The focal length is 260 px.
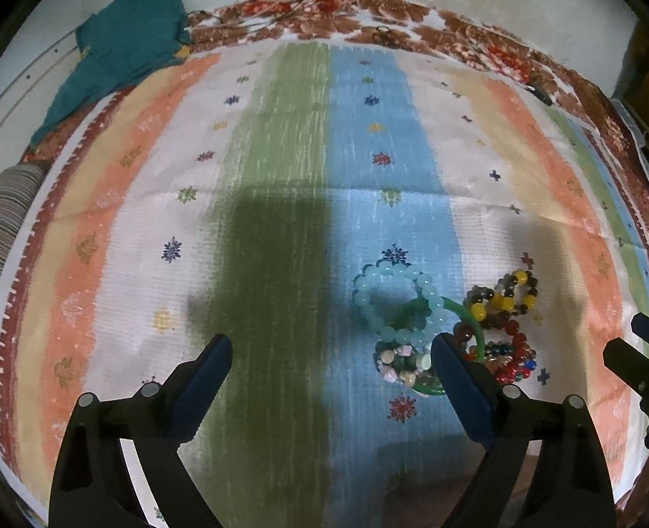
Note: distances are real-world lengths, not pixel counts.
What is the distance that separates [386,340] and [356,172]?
15.5cm

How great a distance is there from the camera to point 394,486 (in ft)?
0.43

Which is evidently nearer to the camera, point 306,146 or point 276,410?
point 276,410

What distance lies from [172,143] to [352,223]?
0.24 m

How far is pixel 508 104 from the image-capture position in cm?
34.3

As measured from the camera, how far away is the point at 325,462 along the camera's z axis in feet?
0.45

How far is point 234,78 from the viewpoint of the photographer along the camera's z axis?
318 millimetres

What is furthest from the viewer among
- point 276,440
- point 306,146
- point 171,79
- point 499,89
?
point 499,89

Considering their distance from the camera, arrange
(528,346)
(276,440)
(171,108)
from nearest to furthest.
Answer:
(276,440) < (528,346) < (171,108)

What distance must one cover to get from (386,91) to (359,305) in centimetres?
30.6

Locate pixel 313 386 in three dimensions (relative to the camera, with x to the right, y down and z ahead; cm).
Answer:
(-0.8, 8.2, 16.2)

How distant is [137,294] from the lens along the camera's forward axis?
18.0cm

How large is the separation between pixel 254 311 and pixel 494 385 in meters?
0.16

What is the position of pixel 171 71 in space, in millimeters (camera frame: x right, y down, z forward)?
(-307, -380, 348)

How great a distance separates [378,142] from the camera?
26.1 cm

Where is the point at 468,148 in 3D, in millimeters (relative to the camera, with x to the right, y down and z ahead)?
(175, -142, 265)

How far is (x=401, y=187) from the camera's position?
0.23m

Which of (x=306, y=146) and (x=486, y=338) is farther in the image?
(x=306, y=146)

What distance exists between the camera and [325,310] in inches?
7.32

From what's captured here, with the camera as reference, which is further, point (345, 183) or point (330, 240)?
point (345, 183)

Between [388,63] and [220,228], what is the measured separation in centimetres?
40.8

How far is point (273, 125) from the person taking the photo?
26.8cm

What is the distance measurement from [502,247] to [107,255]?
0.39 metres
